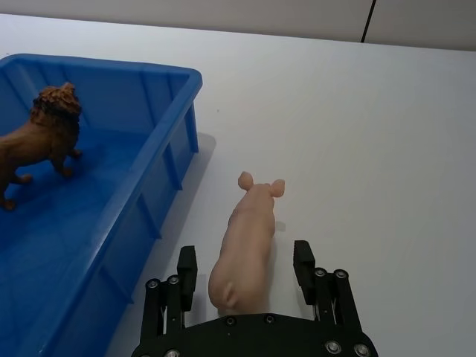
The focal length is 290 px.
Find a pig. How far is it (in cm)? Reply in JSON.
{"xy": [249, 224], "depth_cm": 16.4}
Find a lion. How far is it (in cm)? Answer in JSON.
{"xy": [44, 137], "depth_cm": 21.7}
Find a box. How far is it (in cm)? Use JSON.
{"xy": [160, 193], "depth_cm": 20.3}
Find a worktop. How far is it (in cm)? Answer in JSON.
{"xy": [357, 134], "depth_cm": 29.4}
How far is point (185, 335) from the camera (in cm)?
10.6
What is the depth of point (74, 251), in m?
0.204
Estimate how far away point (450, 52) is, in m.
0.411
